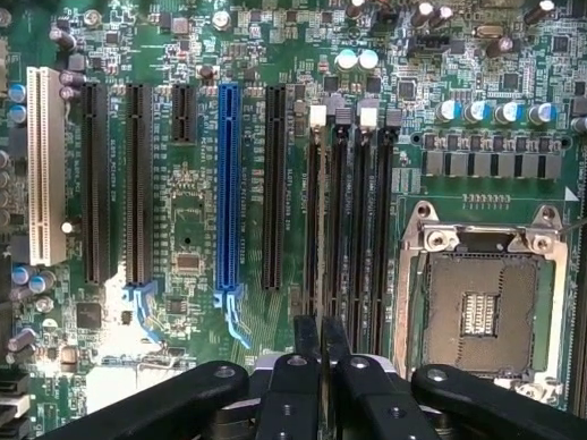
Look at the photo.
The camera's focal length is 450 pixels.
1. i need the depth for the white socket
18.5 cm
2. Give the pixel coordinates of a bare processor socket.
(478, 307)
